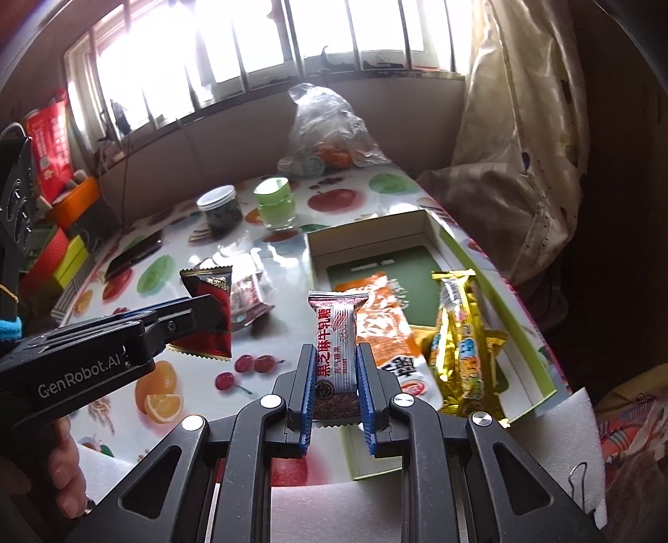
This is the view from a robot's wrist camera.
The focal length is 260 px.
Query: Next, the distance between the orange packet seen at column 386, row 325 and the gold packet seen at column 462, row 342. Report lengths in centimetres.
Result: Just about 6.2 cm.
Query: Next, the distance between pixel column 293, row 187 and the box seen at column 375, row 227. Report lengths in centimetres.
Result: Just about 26.6 cm.
Query: Next, the distance between pixel column 248, row 296 and pixel column 301, row 277. Report lengths in centimetres.
Result: Just about 6.5 cm.
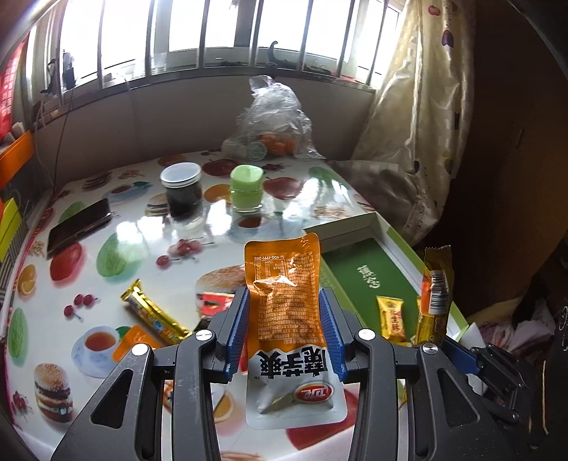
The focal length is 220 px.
Query: Next, the distance between pixel column 377, row 189 and the orange pouch seen at column 285, row 284. Report lengths in centimetres.
Result: Just about 60.2 cm.
Query: Next, the distance between pixel column 171, row 215 and pixel column 383, row 259. Report lengths in centimetres.
Result: Just about 34.9 cm.
Query: Next, the distance between pixel column 423, row 344 and pixel column 178, row 212. Report lengths in centimetres.
Result: Just about 36.6 cm.
